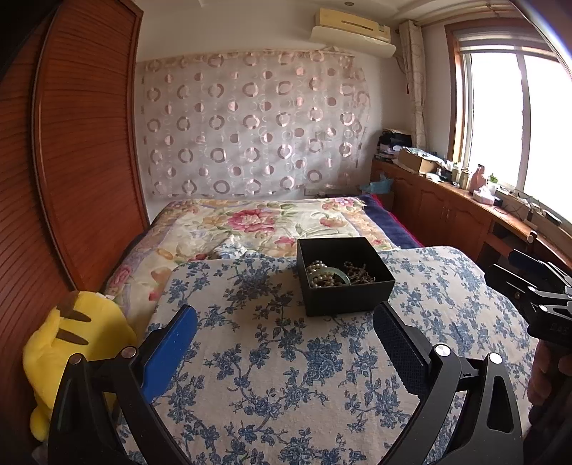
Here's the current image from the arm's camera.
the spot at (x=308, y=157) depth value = 2.06m
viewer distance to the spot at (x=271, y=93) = 1.69m
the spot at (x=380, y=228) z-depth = 1.19m
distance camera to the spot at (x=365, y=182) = 2.27m
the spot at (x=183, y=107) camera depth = 1.60m
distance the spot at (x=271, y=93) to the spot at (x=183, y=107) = 0.83m
